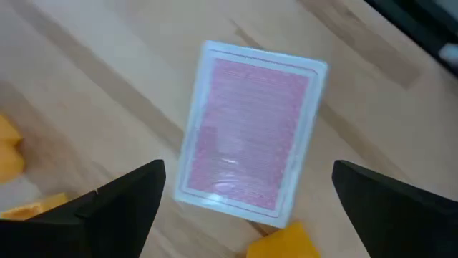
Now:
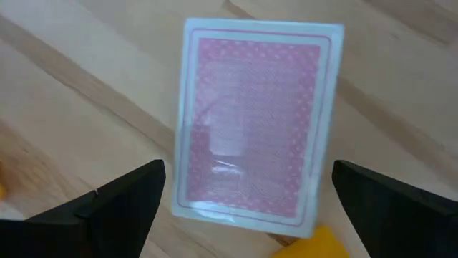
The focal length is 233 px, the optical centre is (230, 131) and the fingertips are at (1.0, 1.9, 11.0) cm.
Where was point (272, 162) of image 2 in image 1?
[261, 164]
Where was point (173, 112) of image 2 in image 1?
[184, 114]
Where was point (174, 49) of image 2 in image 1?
[189, 60]
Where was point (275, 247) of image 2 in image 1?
[255, 236]
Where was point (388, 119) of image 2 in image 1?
[357, 138]
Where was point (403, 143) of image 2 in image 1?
[366, 159]
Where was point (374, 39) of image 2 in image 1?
[352, 76]
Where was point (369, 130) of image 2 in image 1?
[340, 145]
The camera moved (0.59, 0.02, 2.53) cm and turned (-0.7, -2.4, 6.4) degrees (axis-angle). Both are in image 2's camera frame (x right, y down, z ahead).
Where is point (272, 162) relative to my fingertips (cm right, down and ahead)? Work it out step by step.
Same point in image 1: (261, 164)
Lens distortion: small
Without the rotation = (261, 164) rotated by (0.7, 2.4, -6.4) degrees = (274, 157)
Parallax in y = 157 − 162 = -5 px, too small to triangulate
Depth by eye ≈ 9.9 cm
Right of the camera = (x − centre x) × depth / focal length = (272 − 230) × 9.9 / 233 = 1.8 cm
Down from the camera = (y − centre y) × depth / focal length = (162 − 131) × 9.9 / 233 = 1.3 cm
Offset = (right, down, depth) − fingertips = (1.8, 1.3, 9.9) − (1.0, 1.9, 11.0) = (0.8, -0.6, -1.1) cm
Between the fingers? yes
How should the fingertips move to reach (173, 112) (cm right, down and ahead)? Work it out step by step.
Same point in image 1: (184, 114)
Lens distortion: small
Without the rotation = (184, 114) rotated by (0.7, 2.4, -6.4) degrees = (192, 116)
Parallax in x = 192 − 173 = 19 px
Pixels from centre = 192 − 230 = -38 px
Depth = (focal length × move right − pixels from centre × move ahead) / parallax = (233 × 0.59 − (-38) × 2.53) / 19 = (137.47 − (-96.14)) / 19 = 233.61 / 19 = 12.3 cm
Right of the camera = (x − centre x) × depth / focal length = (173 − 230) × 12.3 / 233 = -3.0 cm
Down from the camera = (y − centre y) × depth / focal length = (112 − 131) × 12.3 / 233 = -1.0 cm
Offset = (right, down, depth) − fingertips = (-3.0, -1.0, 12.3) − (1.0, 1.9, 11.0) = (-4.0, -2.9, 1.3) cm
Between the fingers? no
